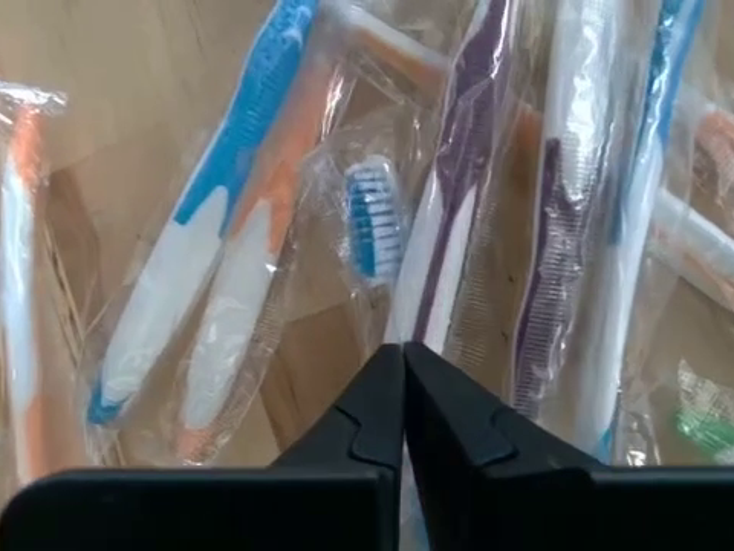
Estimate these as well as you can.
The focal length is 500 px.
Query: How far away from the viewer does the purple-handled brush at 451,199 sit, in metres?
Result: Roughly 0.112 m.
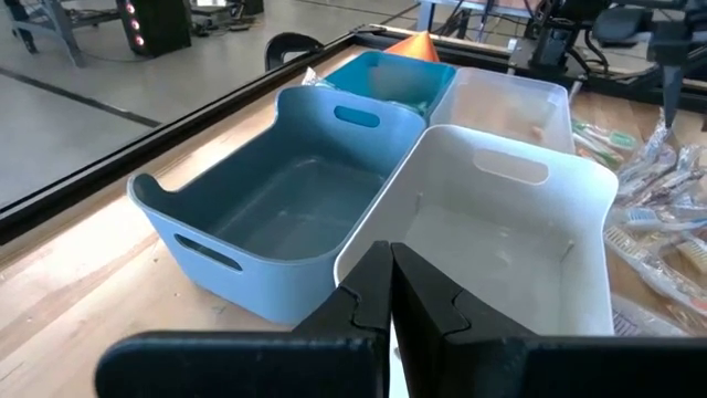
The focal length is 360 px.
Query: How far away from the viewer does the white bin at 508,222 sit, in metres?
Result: Roughly 0.309 m.
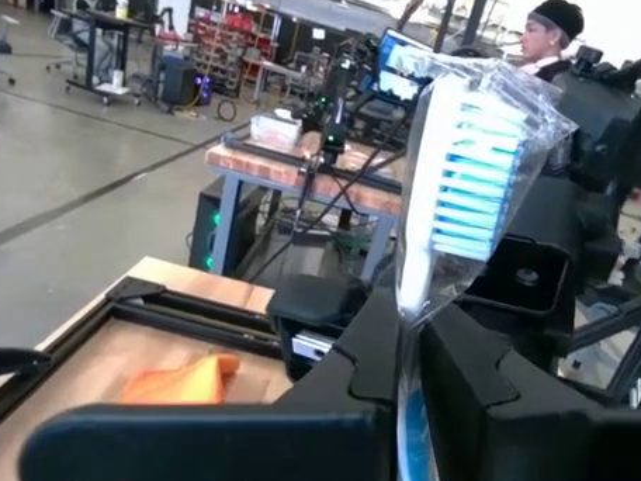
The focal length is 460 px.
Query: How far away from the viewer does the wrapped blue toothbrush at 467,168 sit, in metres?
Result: Roughly 0.082 m.
